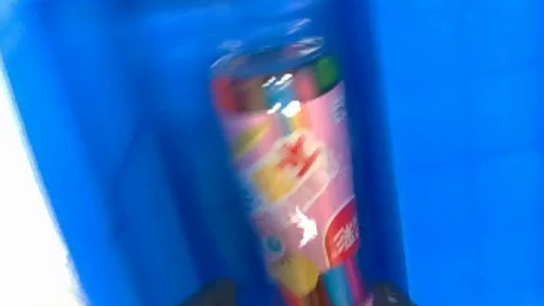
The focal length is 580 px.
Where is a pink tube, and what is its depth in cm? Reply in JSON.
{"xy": [289, 194], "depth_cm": 19.2}
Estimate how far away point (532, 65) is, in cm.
22.8
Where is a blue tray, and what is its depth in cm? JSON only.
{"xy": [24, 90], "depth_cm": 12.9}
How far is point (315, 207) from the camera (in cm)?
19.4
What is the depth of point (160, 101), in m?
0.210
